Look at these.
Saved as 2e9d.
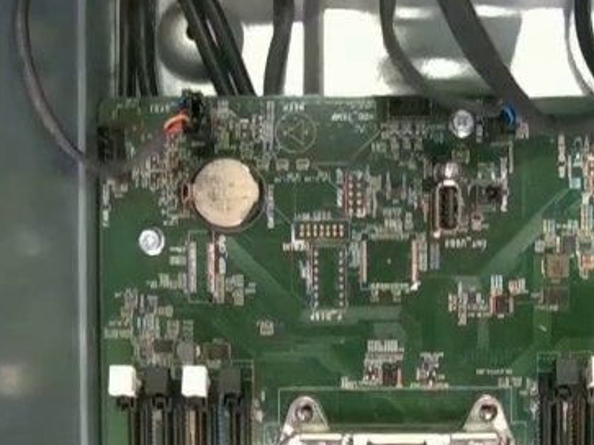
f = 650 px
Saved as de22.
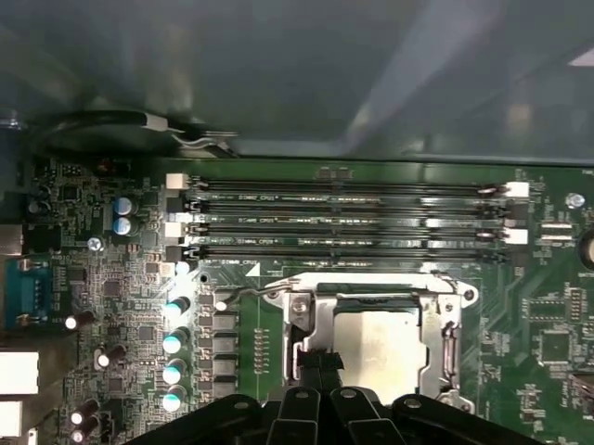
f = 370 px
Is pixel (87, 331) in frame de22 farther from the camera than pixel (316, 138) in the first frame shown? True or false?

false

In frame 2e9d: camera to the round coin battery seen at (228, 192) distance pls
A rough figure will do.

8 in

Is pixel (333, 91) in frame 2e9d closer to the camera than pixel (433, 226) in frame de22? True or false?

false

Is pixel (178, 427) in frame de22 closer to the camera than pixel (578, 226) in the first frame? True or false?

true

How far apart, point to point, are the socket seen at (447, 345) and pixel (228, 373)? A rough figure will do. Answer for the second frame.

4 in

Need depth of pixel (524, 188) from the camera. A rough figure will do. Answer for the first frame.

8 in

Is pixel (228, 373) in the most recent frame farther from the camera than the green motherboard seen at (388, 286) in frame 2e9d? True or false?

false

